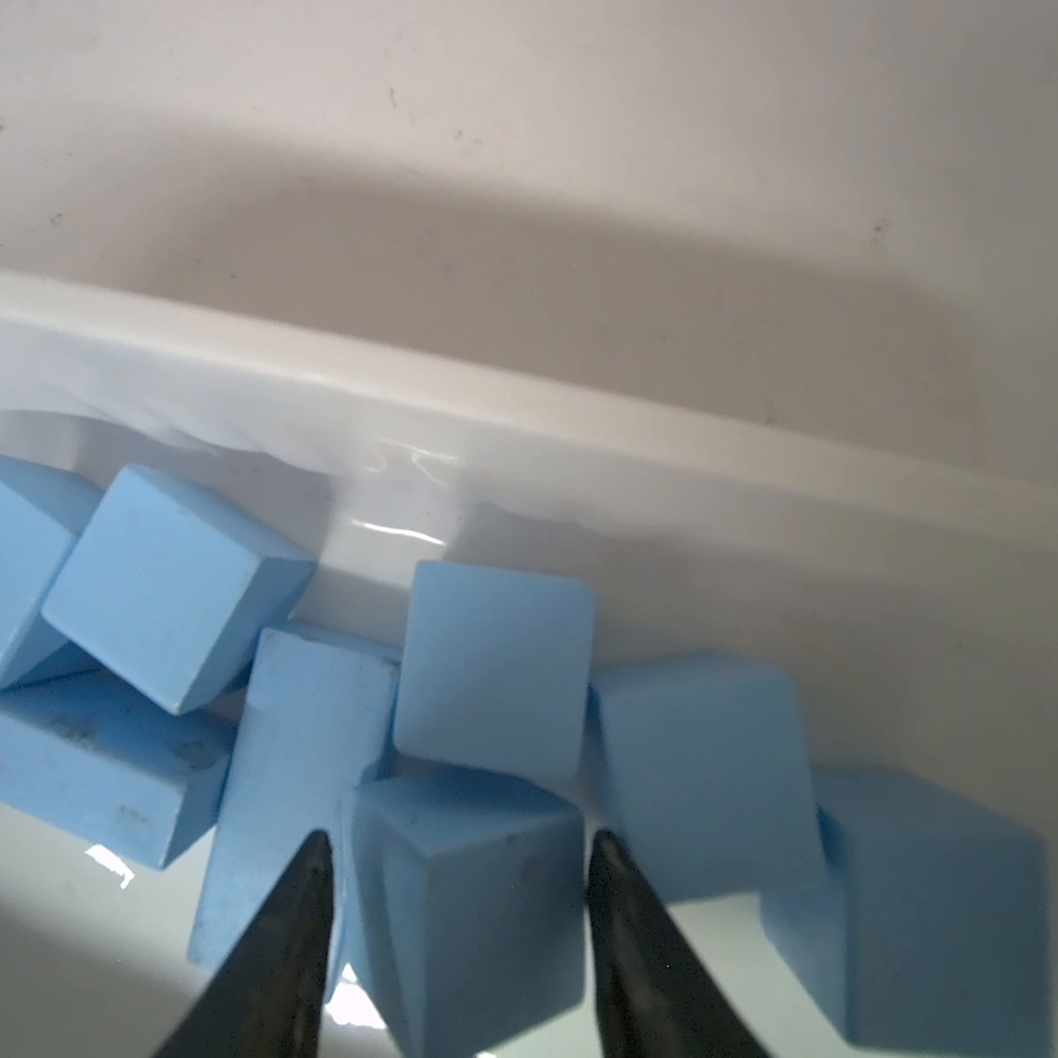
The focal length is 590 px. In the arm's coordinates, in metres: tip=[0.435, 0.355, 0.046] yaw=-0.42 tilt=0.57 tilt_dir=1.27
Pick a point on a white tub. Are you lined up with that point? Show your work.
White tub: at (1048, 648)
Where the gripper would land: (462, 863)
Error right in the image: about 0.115 m
Error up in the image: about 0.030 m
Image right, in the arm's axes = (cos(yaw), sin(yaw)) = (cos(-0.42), sin(-0.42)) = (0.913, -0.408)
Image up, in the arm's axes = (-sin(yaw), cos(yaw)) = (0.408, 0.913)
Move = error right * image right + error up * image up = 0.115 * (0.913, -0.408) + 0.030 * (0.408, 0.913) = (0.117, -0.020) m
New position = tip + move = (0.435, 0.355) + (0.117, -0.020) = (0.552, 0.335) m
Length of the move = sqrt(0.117^2 + (-0.020)^2) = 0.119 m
Lined up (within 0.02 m)? 0.119 >= 0.02, so no
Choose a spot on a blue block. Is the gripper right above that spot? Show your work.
Blue block: at (67, 747)
Where the gripper would land: (462, 863)
Error right in the image: about -0.067 m
Error up in the image: about 0.015 m
Image right, in the arm's axes = (cos(yaw), sin(yaw)) = (cos(-0.42), sin(-0.42)) = (0.913, -0.408)
Image up, in the arm's axes = (-sin(yaw), cos(yaw)) = (0.408, 0.913)
Move = error right * image right + error up * image up = -0.067 * (0.913, -0.408) + 0.015 * (0.408, 0.913) = (-0.055, 0.041) m
New position = tip + move = (0.435, 0.355) + (-0.055, 0.041) = (0.380, 0.396) m
Length of the move = sqrt((-0.055)^2 + 0.041^2) = 0.069 m
Lined up (within 0.02 m)? 0.069 >= 0.02, so no
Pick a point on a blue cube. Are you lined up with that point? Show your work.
Blue cube: at (2, 516)
Where the gripper would land: (462, 863)
Error right in the image: about -0.081 m
Error up in the image: about 0.052 m
Image right, in the arm's axes = (cos(yaw), sin(yaw)) = (cos(-0.42), sin(-0.42)) = (0.913, -0.408)
Image up, in the arm's axes = (-sin(yaw), cos(yaw)) = (0.408, 0.913)
Move = error right * image right + error up * image up = -0.081 * (0.913, -0.408) + 0.052 * (0.408, 0.913) = (-0.053, 0.081) m
New position = tip + move = (0.435, 0.355) + (-0.053, 0.081) = (0.382, 0.436) m
Length of the move = sqrt((-0.053)^2 + 0.081^2) = 0.097 m
Lined up (within 0.02 m)? 0.097 >= 0.02, so no
